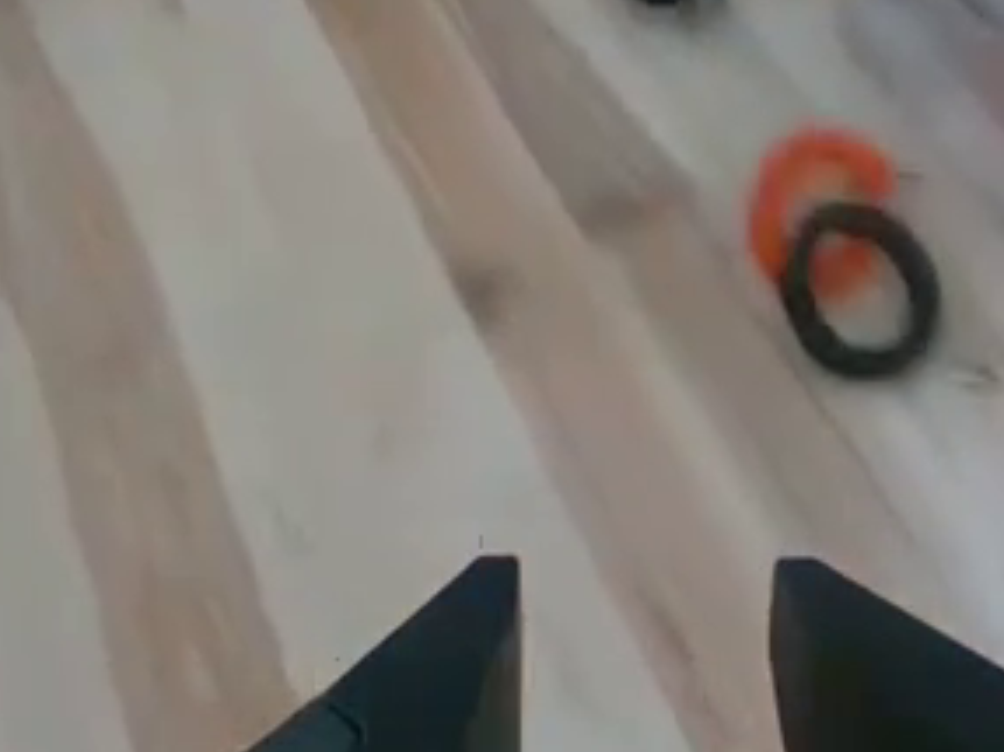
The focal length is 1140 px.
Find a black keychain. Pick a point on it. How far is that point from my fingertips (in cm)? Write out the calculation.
Where the fingertips would meet: at (648, 594), depth ≈ 10.9 cm
Black keychain: at (858, 222), depth ≈ 32.3 cm
Forward = object depth - fingertip depth = 32.3 - 10.9 = 21.4 cm
Right of the fingertips ≈ 8.1 cm
Down from the fingertips ≈ -7.0 cm
Distance = √(forward² + right² + down²) = √(21.4² + 8.1² + (-7.0)²) = 23.9 cm
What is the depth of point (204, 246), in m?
0.38
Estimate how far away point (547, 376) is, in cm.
33.8
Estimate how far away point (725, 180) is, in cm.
36.0
